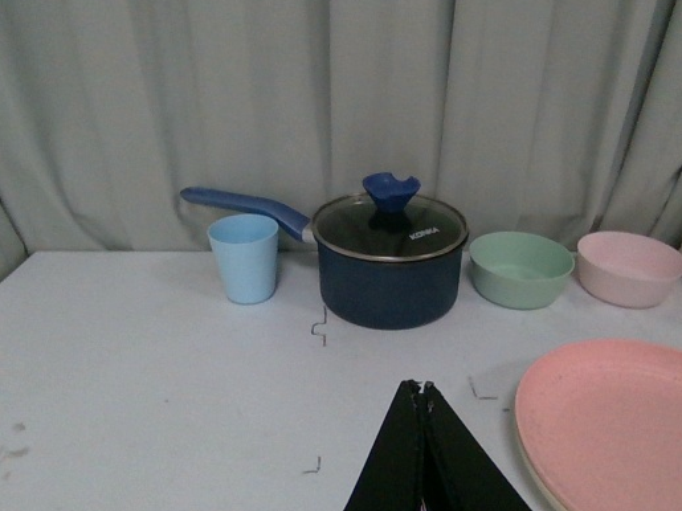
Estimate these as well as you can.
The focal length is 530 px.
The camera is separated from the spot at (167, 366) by 51.7 cm.
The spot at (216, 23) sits 54.4 cm from the camera.
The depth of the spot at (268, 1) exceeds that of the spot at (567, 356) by 7.4 cm.
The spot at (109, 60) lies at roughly 56.3 cm from the camera.
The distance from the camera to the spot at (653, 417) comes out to 42.6 cm.
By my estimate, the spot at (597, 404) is 44.0 cm from the camera.
